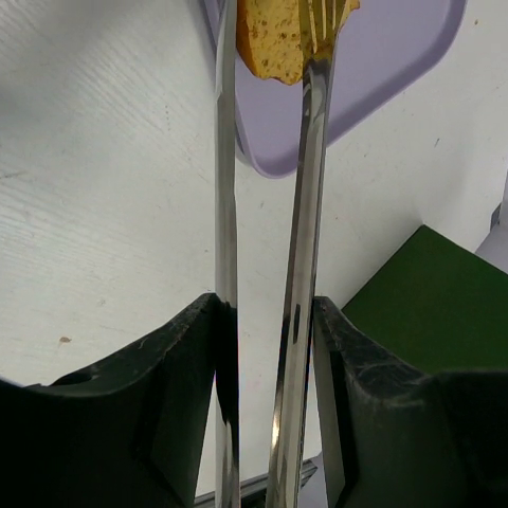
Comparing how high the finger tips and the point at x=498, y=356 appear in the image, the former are higher.
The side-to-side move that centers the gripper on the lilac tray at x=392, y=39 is 8.4cm right.
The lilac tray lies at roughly 29.7cm from the camera.
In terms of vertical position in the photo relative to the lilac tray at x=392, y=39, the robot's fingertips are further down.
